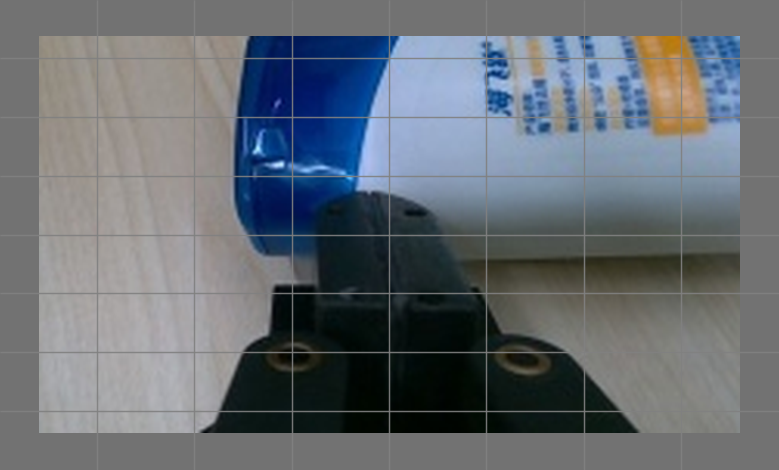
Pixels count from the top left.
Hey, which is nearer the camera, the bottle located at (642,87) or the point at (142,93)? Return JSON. {"estimate": "bottle located at (642,87)"}
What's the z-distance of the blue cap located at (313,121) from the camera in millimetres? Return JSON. {"estimate_mm": 116}
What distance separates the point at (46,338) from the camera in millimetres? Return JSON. {"estimate_mm": 130}
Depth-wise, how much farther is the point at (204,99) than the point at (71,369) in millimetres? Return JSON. {"estimate_mm": 25}
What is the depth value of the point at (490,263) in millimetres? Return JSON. {"estimate_mm": 134}
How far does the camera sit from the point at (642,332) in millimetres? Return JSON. {"estimate_mm": 126}
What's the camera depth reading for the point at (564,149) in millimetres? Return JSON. {"estimate_mm": 112}
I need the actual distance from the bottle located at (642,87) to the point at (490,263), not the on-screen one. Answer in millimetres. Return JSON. {"estimate_mm": 42}
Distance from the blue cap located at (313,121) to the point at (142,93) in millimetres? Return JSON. {"estimate_mm": 60}
